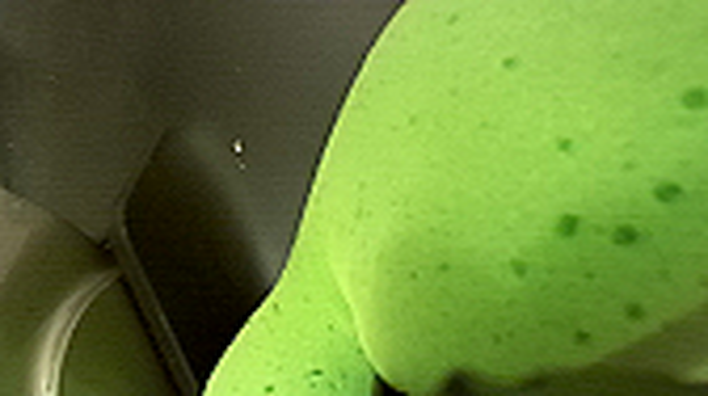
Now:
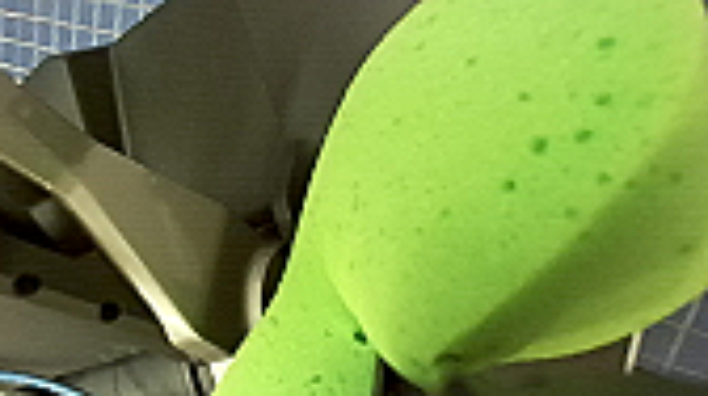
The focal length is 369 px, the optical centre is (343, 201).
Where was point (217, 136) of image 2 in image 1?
[103, 125]
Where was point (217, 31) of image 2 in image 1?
out of view
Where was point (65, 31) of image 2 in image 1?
out of view
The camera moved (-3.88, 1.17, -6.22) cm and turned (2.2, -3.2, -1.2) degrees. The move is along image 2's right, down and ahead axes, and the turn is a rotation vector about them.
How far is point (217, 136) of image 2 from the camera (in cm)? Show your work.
Same point in image 1: (103, 125)
Lens distortion: small
Corrected for the turn = (103, 125) rotated by (-2.2, 3.2, 1.2) degrees = (134, 137)
Shift in x = 134 - 217 = -83 px
Pixels from centre = 134 - 343 = -209 px
Depth = (focal length · move right - pixels from centre · move ahead) / shift = (369 · (-3.88) - (-209) · (-6.22)) / (-83) = (-1431.72 - 1299.98) / (-83) = -2731.7 / (-83) = 32.9 cm
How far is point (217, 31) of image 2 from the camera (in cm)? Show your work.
Same point in image 1: out of view, so can't triangulate
Depth ≈ 33.3 cm
